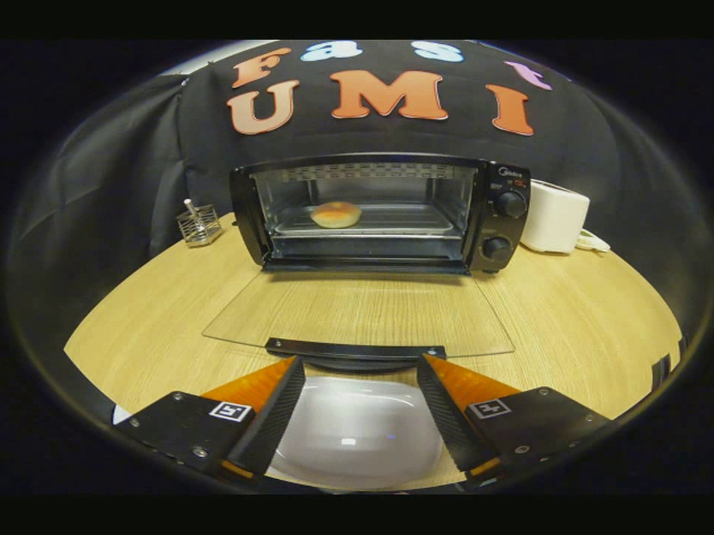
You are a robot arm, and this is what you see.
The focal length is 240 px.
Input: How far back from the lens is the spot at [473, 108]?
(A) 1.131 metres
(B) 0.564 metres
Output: (B)
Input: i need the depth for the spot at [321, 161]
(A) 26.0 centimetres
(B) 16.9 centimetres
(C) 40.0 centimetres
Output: (A)
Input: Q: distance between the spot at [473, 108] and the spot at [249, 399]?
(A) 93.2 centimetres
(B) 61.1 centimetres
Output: (A)
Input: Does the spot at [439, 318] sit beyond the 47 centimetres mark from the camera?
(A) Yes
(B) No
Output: (B)
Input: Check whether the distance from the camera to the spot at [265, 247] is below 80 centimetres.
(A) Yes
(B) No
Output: (A)
